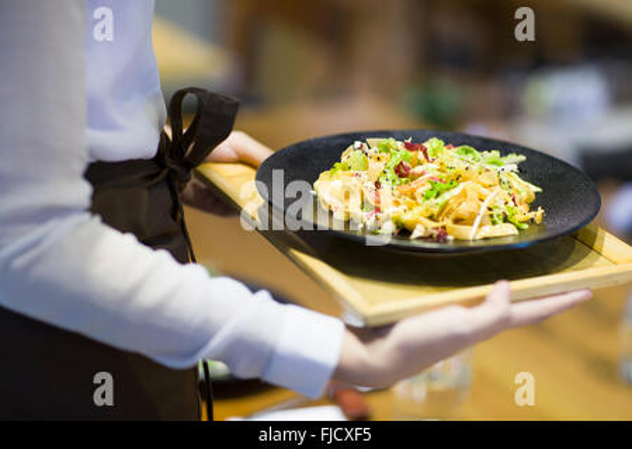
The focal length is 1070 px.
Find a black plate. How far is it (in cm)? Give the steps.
Pixel: (538, 169)
Endpoints: (257, 171), (600, 205)
Size in the image = sqrt((600 - 257)^2 + (205 - 171)^2) = 345 px
Physical size: about 29.3 cm
Distance = focal length * physical size / size in the image = 1070 * 29.3 / 345 = 90.9 cm
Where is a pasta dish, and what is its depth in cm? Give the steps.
Pixel: (429, 191)
Endpoints: (316, 183), (541, 208)
Size in the image = sqrt((541 - 316)^2 + (208 - 183)^2) = 226 px
Physical size: about 18.3 cm
Distance = focal length * physical size / size in the image = 1070 * 18.3 / 226 = 86.6 cm
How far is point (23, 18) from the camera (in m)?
0.688
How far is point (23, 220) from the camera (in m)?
0.698
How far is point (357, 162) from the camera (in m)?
0.912
